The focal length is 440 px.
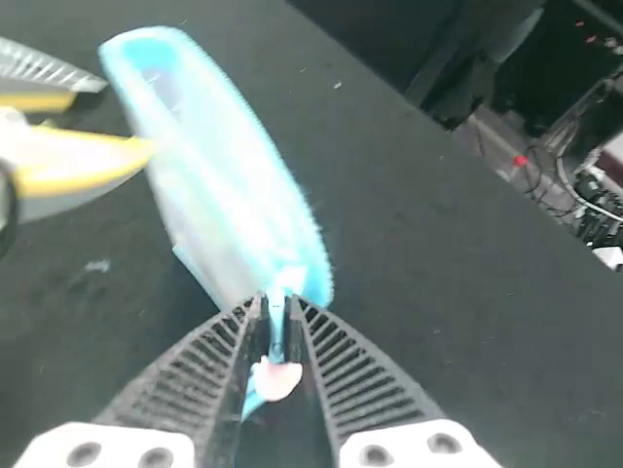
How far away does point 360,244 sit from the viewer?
0.389 metres

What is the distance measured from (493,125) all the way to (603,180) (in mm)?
403

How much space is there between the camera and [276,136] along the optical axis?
0.420 metres

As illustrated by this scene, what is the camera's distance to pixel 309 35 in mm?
491

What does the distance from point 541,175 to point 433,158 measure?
50.11 inches

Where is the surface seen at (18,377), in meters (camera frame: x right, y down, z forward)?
(-0.197, 0.094, 0.287)

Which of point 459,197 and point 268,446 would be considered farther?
point 459,197

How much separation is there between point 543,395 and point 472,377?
0.064 meters

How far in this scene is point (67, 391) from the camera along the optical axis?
0.290 m

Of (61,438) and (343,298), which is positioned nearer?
(61,438)

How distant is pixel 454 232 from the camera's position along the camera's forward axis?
0.418m

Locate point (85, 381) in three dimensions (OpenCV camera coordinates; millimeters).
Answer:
(-157, 99, 295)

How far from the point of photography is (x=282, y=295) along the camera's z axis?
0.466ft

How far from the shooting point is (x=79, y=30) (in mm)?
426

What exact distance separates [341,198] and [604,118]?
4.703 feet

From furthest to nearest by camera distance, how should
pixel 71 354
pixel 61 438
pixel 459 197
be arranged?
pixel 459 197 → pixel 71 354 → pixel 61 438

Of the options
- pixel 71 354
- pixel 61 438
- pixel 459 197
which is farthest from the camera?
pixel 459 197

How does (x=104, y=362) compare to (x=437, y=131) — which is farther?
(x=437, y=131)

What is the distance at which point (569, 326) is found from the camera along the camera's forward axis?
401mm

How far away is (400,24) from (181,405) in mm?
660

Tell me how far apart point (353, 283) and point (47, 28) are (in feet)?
1.241

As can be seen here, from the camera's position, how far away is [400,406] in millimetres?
87

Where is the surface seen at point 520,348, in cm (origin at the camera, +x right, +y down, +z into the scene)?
(17.3, 9.8, 37.9)
